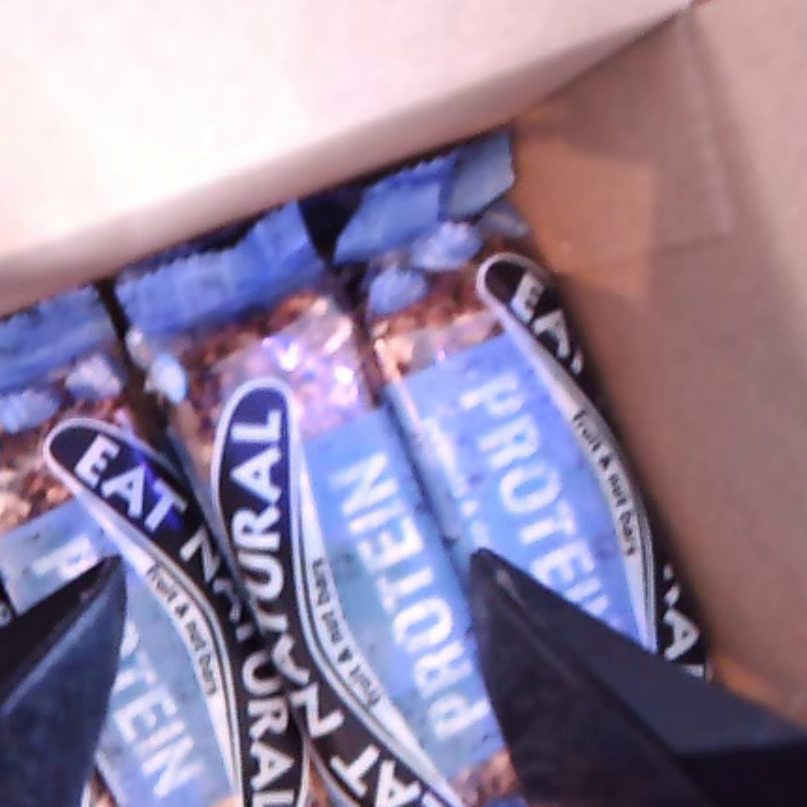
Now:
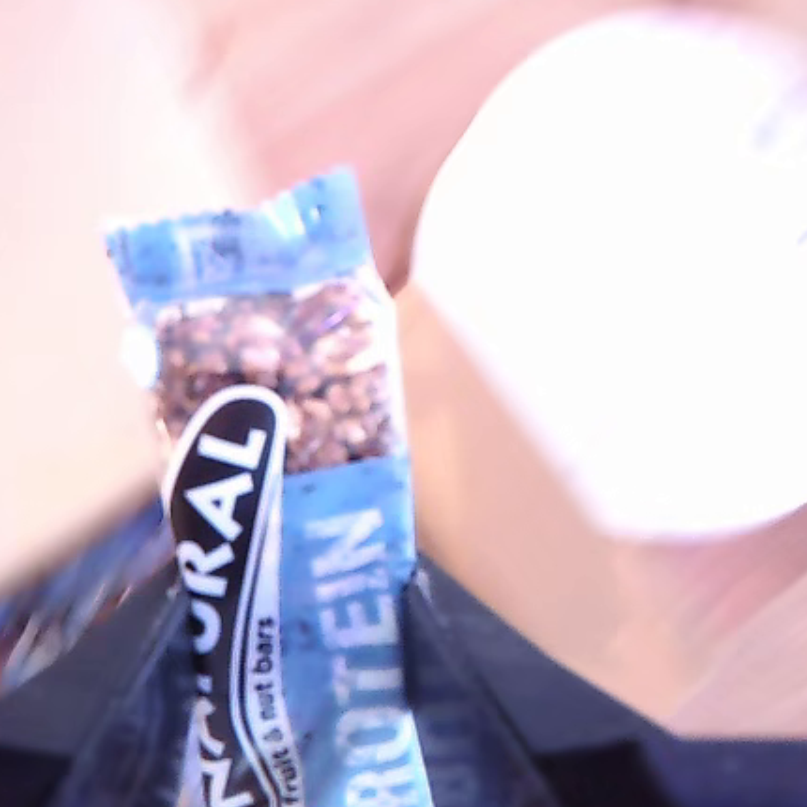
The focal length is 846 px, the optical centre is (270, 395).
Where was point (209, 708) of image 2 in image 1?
moved
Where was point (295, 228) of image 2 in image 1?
moved
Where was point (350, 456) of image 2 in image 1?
moved
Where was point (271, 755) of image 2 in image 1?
moved
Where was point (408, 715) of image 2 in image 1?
moved
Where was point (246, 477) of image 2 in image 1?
moved
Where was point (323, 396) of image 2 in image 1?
moved
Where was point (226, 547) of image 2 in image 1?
moved
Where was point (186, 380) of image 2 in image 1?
moved
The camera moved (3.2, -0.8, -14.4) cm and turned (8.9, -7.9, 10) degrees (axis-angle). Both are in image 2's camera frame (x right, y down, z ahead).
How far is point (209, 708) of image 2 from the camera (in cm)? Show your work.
Match in image 1: it moved, so can't triangulate
Depth by eye ≈ 11.4 cm
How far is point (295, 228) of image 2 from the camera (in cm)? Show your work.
Match in image 1: it moved, so can't triangulate
Depth by eye ≈ 11.8 cm
